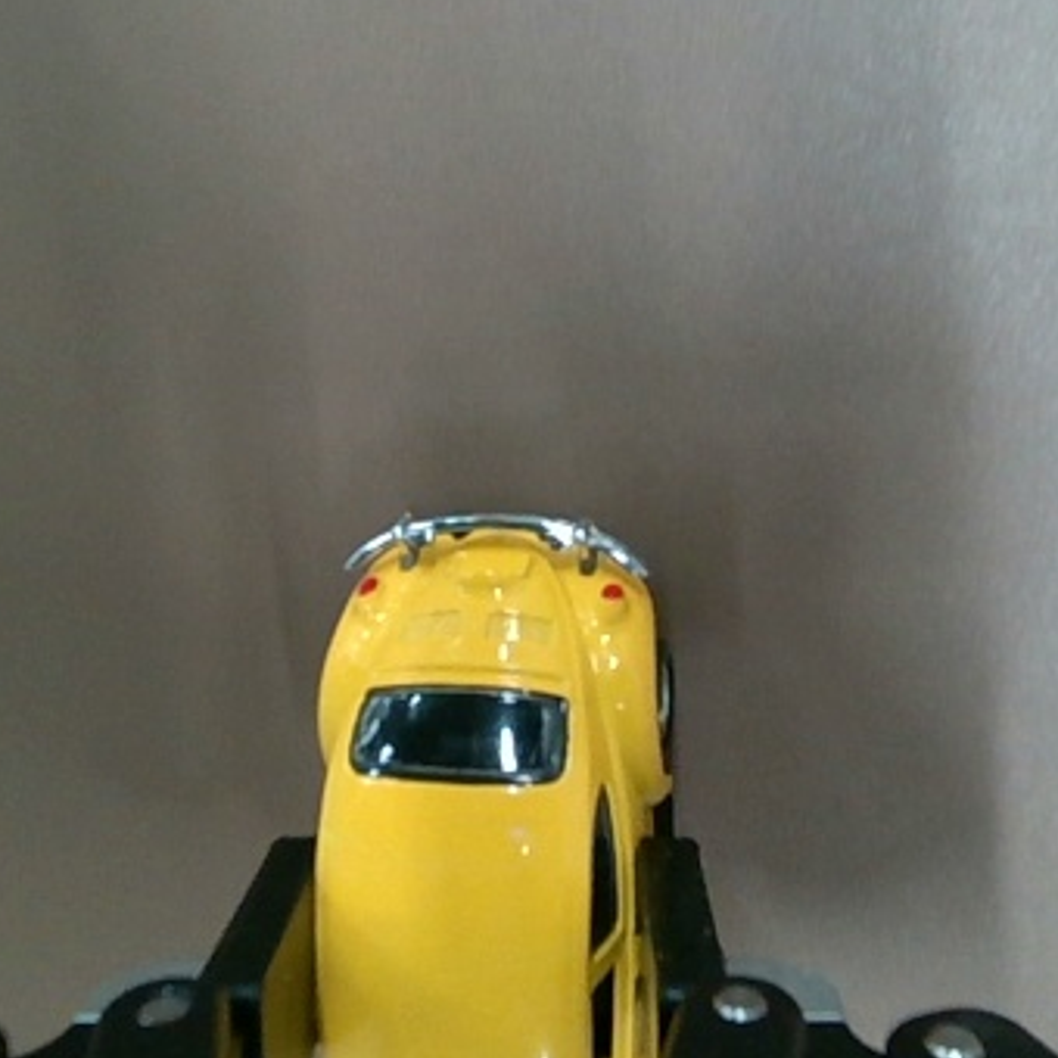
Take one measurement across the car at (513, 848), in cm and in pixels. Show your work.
Real size ≈ 3.7 cm
Edge pixels: (319, 845), (636, 851)
Size in the image = sqrt((636 - 319)^2 + (851 - 845)^2) = 317 px
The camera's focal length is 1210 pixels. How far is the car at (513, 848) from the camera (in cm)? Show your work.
Distance from the camera = focal length * real size / size in the image = 1210 * 3.7 / 317 = 14.1 cm
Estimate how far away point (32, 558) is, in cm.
18.5
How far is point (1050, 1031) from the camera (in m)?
0.162
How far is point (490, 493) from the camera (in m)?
0.169
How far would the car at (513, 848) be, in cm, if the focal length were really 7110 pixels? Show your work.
Distance from the camera = focal length * real size / size in the image = 7110 * 3.7 / 317 = 83.0 cm
